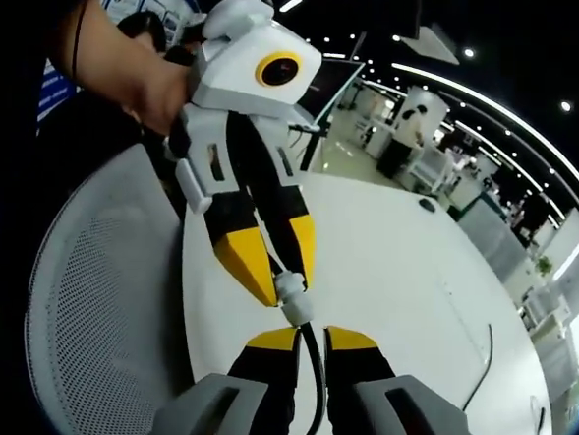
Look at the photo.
Question: which of point (283, 72) and point (390, 143) does the camera see from farther away
Return JSON.
Answer: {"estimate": "point (390, 143)"}

Question: Let me know the depth of point (391, 268). Use metres. Return JSON.
Answer: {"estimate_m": 0.429}

Question: I need to know: is point (232, 82) over 0.058 metres from the camera? Return JSON.
Answer: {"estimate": true}

